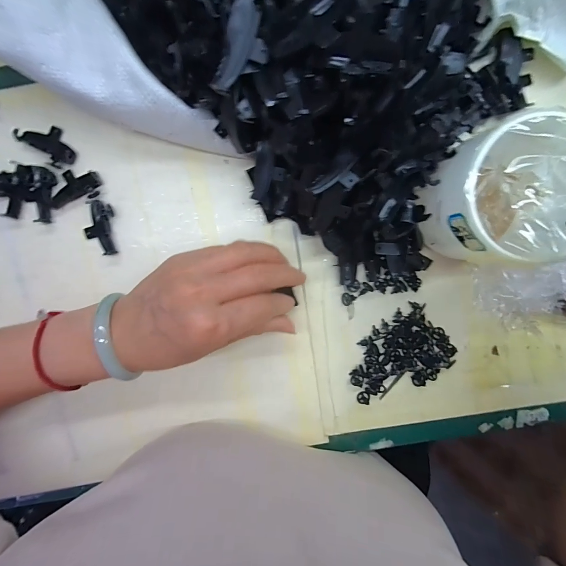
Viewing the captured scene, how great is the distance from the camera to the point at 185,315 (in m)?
0.17

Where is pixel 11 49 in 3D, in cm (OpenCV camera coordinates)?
(-16.1, -13.8, 17.5)

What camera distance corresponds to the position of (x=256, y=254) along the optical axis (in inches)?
7.75

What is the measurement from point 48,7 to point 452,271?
32.2 cm

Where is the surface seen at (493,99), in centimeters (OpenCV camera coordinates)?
(15.4, -13.5, 23.2)

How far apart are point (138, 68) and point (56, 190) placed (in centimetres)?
11.3

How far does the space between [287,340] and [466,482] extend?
0.97 m

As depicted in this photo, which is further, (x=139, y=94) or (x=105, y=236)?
(x=105, y=236)

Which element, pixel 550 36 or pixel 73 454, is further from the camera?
pixel 73 454

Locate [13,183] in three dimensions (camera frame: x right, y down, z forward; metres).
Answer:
(-0.198, -0.073, 0.220)

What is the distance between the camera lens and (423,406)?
267 millimetres

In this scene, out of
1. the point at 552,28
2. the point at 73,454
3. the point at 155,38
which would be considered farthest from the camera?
the point at 73,454

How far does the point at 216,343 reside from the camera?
17.9 centimetres

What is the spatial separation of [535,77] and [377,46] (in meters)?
0.18

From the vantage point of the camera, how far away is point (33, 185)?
0.22m

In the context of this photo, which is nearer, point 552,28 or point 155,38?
point 155,38

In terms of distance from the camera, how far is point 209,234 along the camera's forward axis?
243 mm

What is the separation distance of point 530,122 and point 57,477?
41.5cm

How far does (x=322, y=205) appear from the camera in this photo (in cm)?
20.8

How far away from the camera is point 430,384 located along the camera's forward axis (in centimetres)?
26.4

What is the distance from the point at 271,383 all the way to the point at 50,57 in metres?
0.27

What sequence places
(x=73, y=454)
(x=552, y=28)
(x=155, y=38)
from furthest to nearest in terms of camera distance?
(x=73, y=454), (x=552, y=28), (x=155, y=38)

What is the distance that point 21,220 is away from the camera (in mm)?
232
